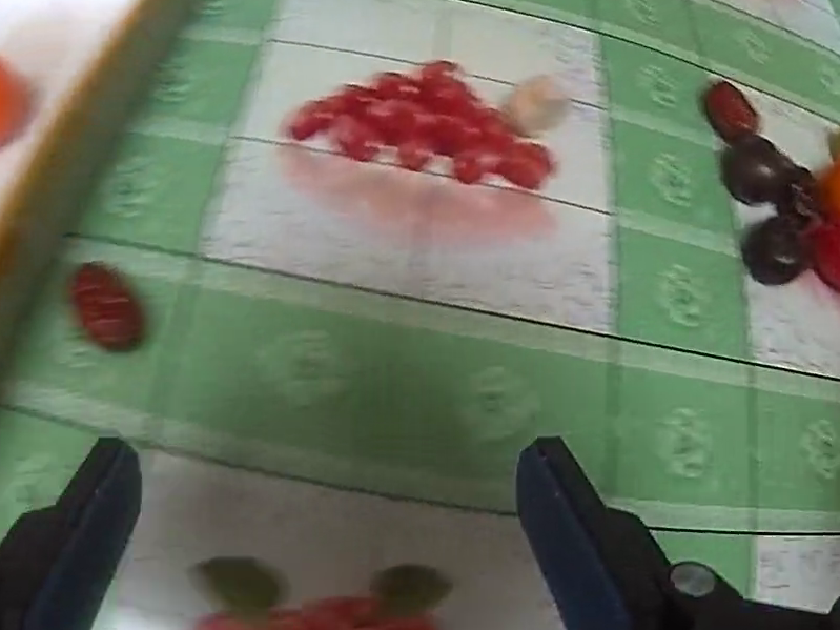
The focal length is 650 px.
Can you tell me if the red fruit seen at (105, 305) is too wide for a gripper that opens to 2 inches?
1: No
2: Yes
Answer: 1: No
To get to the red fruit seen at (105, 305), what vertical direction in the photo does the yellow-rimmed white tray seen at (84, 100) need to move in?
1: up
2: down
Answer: 2: down
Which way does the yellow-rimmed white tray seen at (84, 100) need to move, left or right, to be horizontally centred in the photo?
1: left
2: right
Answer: 2: right
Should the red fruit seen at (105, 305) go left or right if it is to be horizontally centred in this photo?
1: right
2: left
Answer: 1: right
